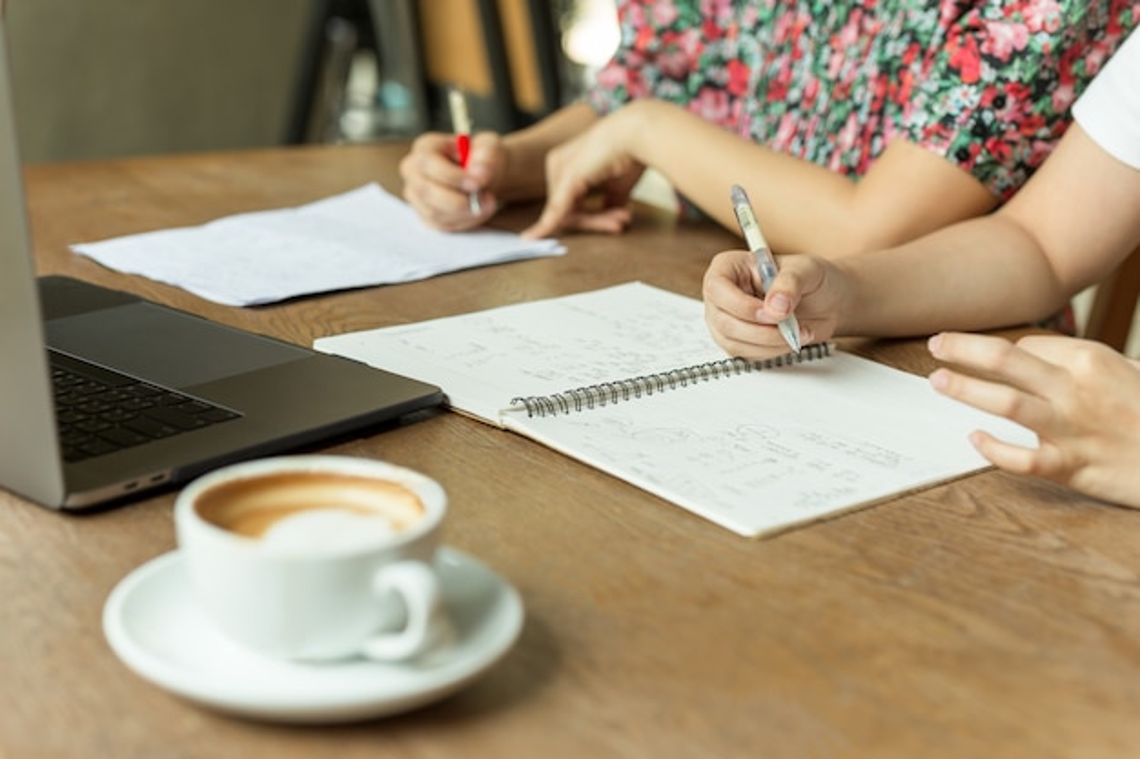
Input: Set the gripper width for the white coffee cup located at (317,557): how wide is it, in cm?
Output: It's about 10.3 centimetres across.
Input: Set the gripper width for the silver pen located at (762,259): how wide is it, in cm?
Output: It's about 0.9 centimetres across.
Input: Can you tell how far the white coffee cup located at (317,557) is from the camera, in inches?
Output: About 32.0 inches.
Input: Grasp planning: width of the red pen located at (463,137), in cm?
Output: 1.1 centimetres, roughly.
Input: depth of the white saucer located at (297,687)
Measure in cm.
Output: Roughly 82.7 centimetres from the viewpoint.
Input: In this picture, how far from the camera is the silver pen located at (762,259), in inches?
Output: About 48.7 inches from the camera.
